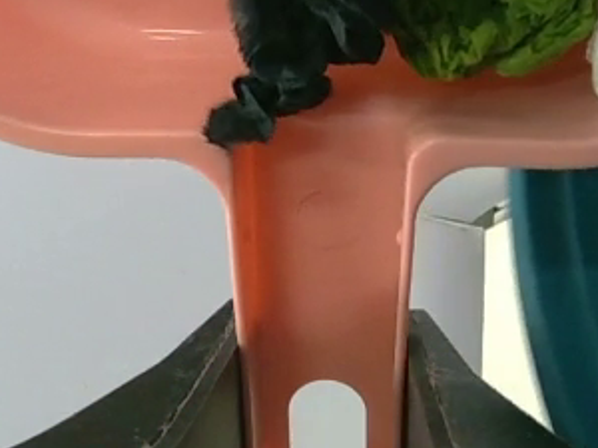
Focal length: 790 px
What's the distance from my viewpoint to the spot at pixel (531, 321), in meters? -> ~0.130 m.
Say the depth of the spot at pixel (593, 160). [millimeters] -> ~100 mm.
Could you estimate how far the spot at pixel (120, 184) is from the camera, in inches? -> ~25.9 in.
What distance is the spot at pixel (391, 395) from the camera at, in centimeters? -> ~12.2 cm.
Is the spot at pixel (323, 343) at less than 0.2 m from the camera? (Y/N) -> Y.
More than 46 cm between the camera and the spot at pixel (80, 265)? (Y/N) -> Y.
